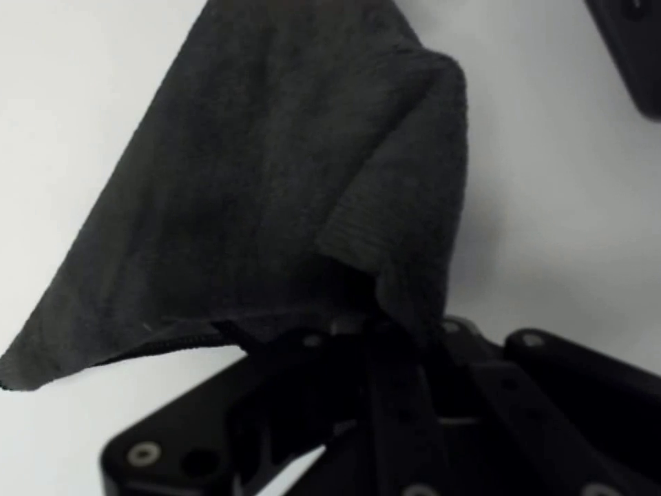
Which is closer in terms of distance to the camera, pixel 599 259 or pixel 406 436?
pixel 406 436

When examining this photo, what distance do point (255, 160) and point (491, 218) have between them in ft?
0.374

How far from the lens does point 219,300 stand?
16.2 centimetres

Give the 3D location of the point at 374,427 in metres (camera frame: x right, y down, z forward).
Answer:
(0.007, 0.030, 0.086)

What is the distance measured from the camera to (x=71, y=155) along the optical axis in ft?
0.665

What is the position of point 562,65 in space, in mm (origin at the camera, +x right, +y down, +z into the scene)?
(96, -76, 219)

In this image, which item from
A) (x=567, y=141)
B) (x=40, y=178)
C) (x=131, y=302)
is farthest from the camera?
(x=567, y=141)

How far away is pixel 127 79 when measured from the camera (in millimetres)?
201

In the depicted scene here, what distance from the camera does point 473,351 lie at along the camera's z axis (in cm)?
11.9

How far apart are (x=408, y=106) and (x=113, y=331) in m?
0.119

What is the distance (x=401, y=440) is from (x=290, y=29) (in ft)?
0.420

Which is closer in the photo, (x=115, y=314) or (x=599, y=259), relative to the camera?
(x=115, y=314)

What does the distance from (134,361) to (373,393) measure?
15.5 cm

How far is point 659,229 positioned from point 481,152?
3.39 inches

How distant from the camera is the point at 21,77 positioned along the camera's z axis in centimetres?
19.7

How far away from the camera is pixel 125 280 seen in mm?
161

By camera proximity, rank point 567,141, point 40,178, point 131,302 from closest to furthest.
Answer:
point 131,302
point 40,178
point 567,141

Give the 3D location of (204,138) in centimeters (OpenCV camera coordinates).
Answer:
(-4.0, -3.5, 16.0)

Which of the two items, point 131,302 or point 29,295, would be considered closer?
point 131,302

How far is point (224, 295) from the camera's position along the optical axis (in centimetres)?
16.2

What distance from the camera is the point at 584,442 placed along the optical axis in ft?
0.271

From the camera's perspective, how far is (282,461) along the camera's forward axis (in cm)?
11.3

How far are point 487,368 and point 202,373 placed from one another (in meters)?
0.148
